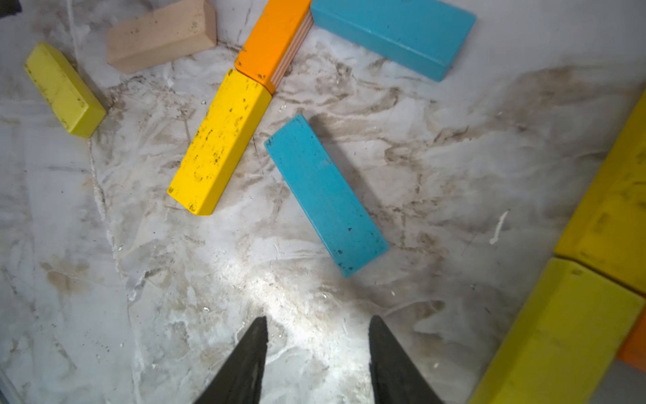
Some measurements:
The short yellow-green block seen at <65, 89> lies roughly 27 centimeters from the fingertips.
